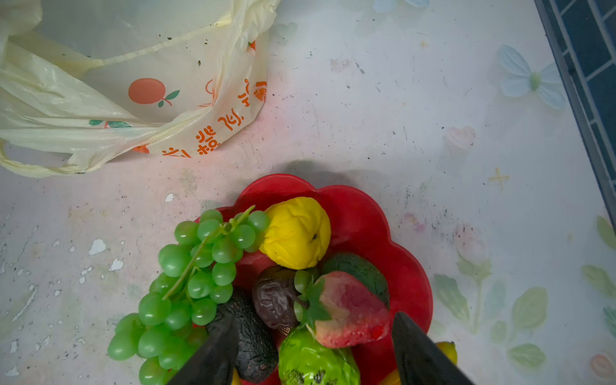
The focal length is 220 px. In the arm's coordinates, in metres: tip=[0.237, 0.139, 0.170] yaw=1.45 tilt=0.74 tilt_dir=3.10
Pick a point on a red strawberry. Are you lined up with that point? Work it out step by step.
Red strawberry: pixel (345, 314)
Where the gripper would land if lowered vertically: (317, 301)
Error right in the picture ~ 0.019 m
Error up in the picture ~ -0.008 m
Picture right, in the arm's axes = (cos(yaw), sin(yaw)) = (cos(1.45), sin(1.45)) = (0.121, 0.993)
Picture up, in the arm's axes = (-sin(yaw), cos(yaw)) = (-0.993, 0.121)
Move = error right * picture right + error up * picture up = 0.019 * (0.121, 0.993) + (-0.008) * (-0.993, 0.121) = (0.010, 0.018) m
Target = tip + move = (0.237, 0.139) + (0.010, 0.018) = (0.247, 0.157) m
Distance to move = sqrt(0.010**2 + 0.018**2) = 0.021 m
Lined up (within 0.02 m)? 0.021 >= 0.02, so no
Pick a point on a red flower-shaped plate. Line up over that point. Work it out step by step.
Red flower-shaped plate: pixel (360, 229)
Where the gripper would land if lowered vertically: (317, 301)
Error right in the picture ~ 0.044 m
Error up in the picture ~ 0.058 m
Picture right, in the arm's axes = (cos(yaw), sin(yaw)) = (cos(1.45), sin(1.45)) = (0.121, 0.993)
Picture up, in the arm's axes = (-sin(yaw), cos(yaw)) = (-0.993, 0.121)
Move = error right * picture right + error up * picture up = 0.044 * (0.121, 0.993) + 0.058 * (-0.993, 0.121) = (-0.052, 0.051) m
Target = tip + move = (0.237, 0.139) + (-0.052, 0.051) = (0.185, 0.190) m
Distance to move = sqrt((-0.052)**2 + 0.051**2) = 0.073 m
Lined up already (within 0.02 m)? 0.073 >= 0.02, so no
